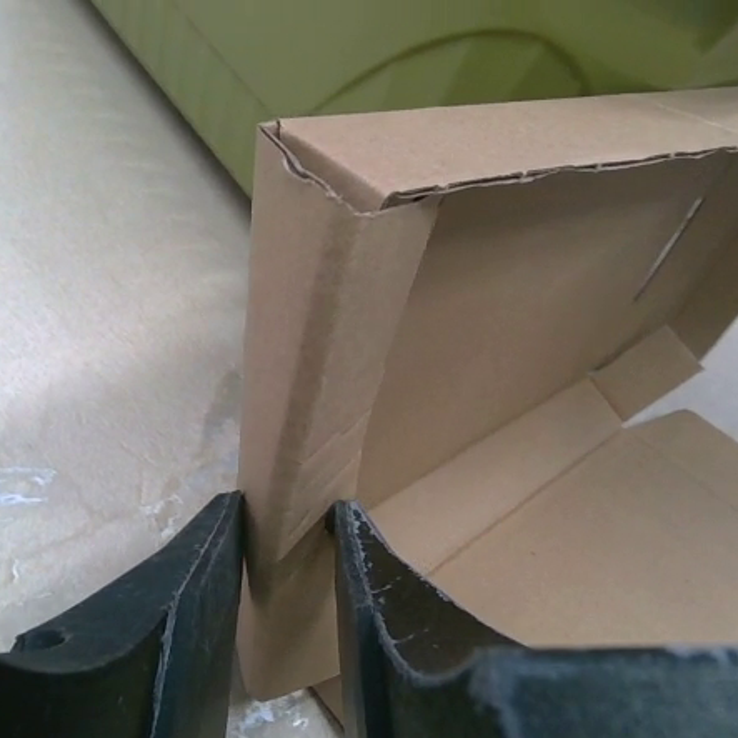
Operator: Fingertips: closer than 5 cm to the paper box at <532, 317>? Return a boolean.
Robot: False
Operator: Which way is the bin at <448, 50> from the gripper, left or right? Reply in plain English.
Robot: The side of the gripper that the bin at <448, 50> is on is the right.
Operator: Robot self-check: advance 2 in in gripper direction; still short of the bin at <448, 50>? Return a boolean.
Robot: True
